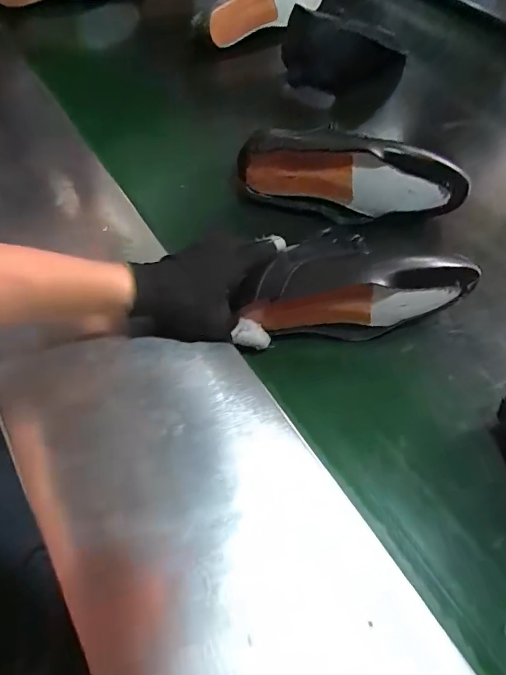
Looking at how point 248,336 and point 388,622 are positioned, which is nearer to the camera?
point 388,622

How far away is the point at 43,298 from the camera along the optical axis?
13.66 inches

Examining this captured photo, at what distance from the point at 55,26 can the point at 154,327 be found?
0.805 metres

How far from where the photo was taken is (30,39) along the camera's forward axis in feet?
2.836

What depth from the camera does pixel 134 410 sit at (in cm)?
38.9

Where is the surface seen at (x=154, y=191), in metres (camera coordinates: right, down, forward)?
(-0.225, -0.333, 0.965)

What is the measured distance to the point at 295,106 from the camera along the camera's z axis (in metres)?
0.720

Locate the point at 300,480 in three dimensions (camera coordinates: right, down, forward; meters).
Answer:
(0.039, 0.120, 0.365)

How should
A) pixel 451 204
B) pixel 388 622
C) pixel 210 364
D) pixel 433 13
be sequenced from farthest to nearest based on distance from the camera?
pixel 433 13, pixel 451 204, pixel 210 364, pixel 388 622

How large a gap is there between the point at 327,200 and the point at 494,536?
40.0 cm

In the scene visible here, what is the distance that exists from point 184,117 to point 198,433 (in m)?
0.773

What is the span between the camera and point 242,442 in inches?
14.90

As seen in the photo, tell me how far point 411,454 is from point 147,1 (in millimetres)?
1061

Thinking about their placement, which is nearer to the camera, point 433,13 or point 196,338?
point 196,338

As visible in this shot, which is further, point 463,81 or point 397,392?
point 463,81

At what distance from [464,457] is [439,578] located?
0.108 metres

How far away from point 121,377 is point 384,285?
26.2cm

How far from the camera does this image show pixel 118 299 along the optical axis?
36.7 centimetres

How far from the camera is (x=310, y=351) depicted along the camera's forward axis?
1.479ft

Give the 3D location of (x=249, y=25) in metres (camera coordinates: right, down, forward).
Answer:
(-0.007, -0.569, 0.774)

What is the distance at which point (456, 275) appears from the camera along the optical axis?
0.428 meters

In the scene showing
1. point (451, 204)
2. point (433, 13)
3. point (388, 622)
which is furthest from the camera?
point (433, 13)

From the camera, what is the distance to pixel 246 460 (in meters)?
0.371
